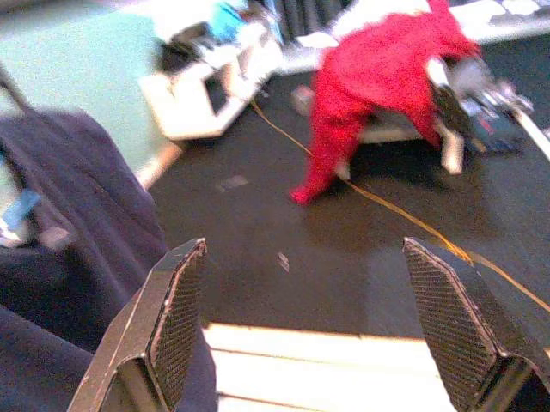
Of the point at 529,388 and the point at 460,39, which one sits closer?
the point at 529,388

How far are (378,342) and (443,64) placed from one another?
2.745 ft

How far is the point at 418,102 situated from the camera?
1.076m

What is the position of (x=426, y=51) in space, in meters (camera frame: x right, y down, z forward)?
(0.468, -0.470, 1.087)

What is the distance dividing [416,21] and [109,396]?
4.587 ft

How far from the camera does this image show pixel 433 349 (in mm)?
95

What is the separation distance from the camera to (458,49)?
3.582 feet

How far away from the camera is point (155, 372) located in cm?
6.9

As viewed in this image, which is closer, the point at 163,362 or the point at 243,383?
the point at 163,362

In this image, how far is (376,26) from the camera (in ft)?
4.135

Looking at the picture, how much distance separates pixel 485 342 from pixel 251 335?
0.977m

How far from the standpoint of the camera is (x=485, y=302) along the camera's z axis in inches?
3.09

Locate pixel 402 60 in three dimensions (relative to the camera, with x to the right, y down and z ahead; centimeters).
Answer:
(40.1, -45.3, 111.1)

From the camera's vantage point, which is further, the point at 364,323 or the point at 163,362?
the point at 364,323

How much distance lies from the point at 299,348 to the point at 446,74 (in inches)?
35.76

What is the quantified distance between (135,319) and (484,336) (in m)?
0.074

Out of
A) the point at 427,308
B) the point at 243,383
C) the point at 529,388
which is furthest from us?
the point at 243,383

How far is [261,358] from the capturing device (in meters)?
0.921

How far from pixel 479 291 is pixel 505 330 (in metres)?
0.011

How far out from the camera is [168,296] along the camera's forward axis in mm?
81

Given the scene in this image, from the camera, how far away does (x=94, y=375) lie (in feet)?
0.222

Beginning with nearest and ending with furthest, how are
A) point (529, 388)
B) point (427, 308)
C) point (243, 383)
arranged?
1. point (529, 388)
2. point (427, 308)
3. point (243, 383)

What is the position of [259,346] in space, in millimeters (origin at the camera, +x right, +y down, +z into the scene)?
(-47, 394, 946)
